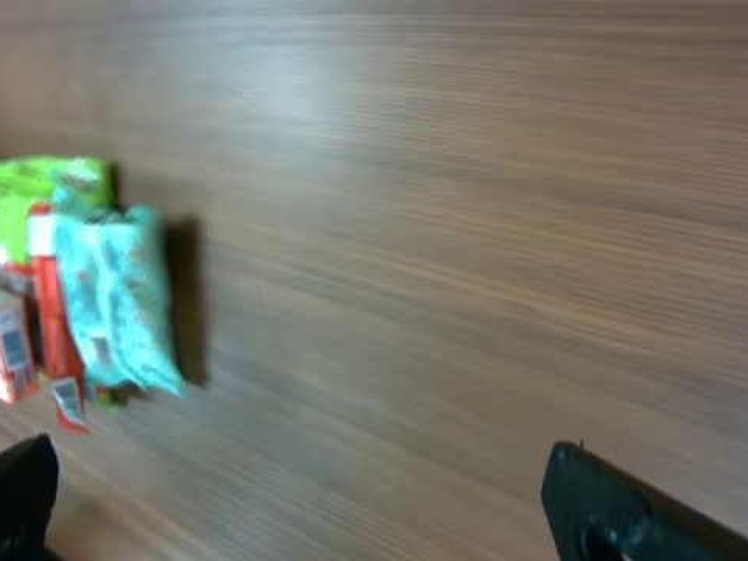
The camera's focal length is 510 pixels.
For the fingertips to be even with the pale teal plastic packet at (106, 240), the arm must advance 7.2in.
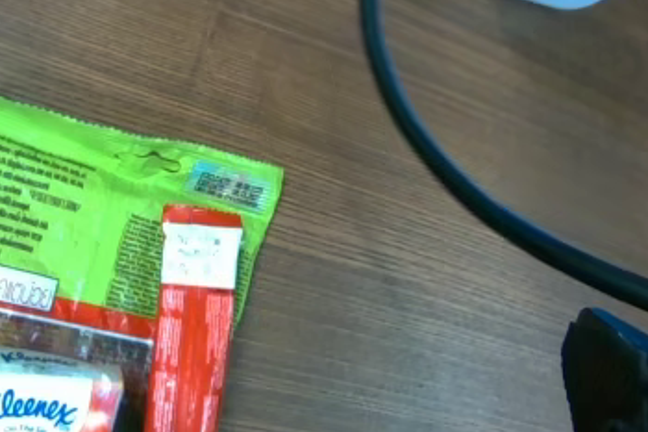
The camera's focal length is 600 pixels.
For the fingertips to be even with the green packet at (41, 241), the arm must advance 4.5in.
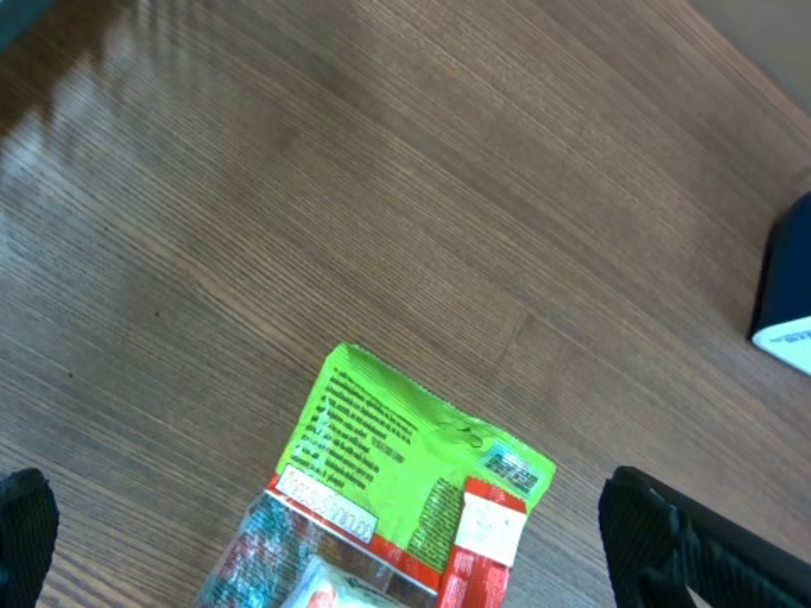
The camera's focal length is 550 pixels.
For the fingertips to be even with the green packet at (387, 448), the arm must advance 5.0in.
